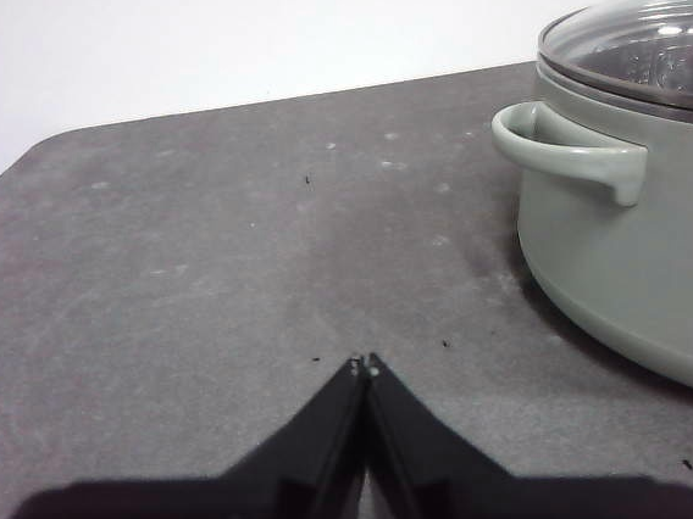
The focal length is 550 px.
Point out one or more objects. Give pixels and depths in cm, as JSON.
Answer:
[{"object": "lid", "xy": [660, 46], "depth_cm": 32.6}, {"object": "steamer", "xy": [648, 261], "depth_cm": 21.8}]

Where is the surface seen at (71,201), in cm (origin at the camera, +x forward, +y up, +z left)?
(53.9, 5.5, 26.2)

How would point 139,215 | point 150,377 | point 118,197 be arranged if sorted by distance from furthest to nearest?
point 118,197, point 139,215, point 150,377

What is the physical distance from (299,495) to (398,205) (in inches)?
15.50

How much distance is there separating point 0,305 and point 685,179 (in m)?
0.419

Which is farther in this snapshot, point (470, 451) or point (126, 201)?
point (126, 201)

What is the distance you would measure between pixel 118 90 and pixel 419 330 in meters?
0.592

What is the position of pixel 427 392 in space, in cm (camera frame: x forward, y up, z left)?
(27.7, -6.7, -4.1)

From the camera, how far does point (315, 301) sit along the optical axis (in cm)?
35.3

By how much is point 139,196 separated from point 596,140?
425mm

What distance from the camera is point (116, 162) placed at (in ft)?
2.025

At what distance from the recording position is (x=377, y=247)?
397 millimetres

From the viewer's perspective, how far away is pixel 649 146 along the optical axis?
0.201m

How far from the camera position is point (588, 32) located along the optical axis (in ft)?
1.019

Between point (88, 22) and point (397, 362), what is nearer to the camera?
point (397, 362)

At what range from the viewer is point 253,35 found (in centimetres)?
71.1

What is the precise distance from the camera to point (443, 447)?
0.086 meters

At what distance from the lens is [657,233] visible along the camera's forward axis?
0.690 feet
